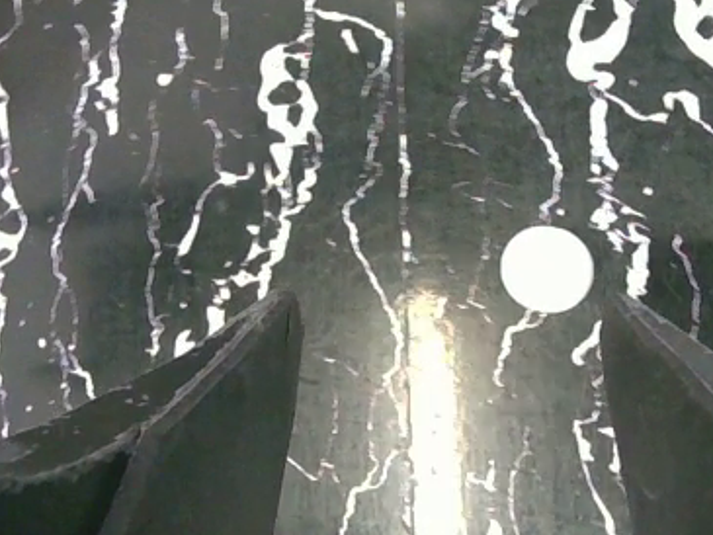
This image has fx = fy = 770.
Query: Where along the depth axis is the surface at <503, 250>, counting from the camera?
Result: Estimated at 0.280 meters.
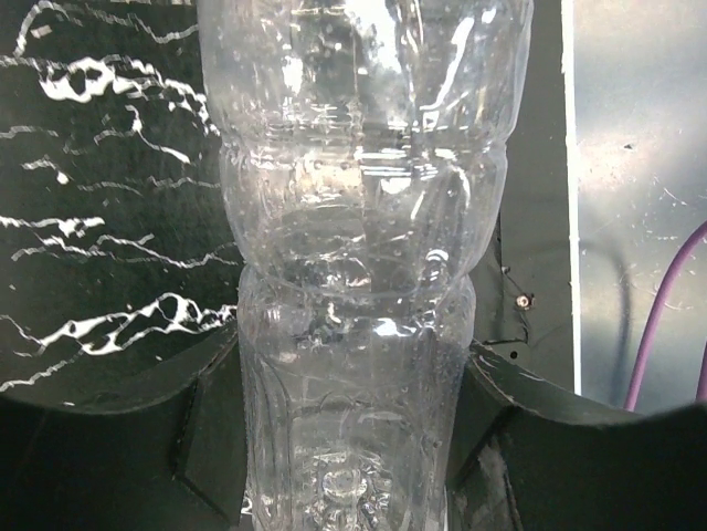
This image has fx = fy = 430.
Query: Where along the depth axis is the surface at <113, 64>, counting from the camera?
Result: Estimated at 0.276 meters.
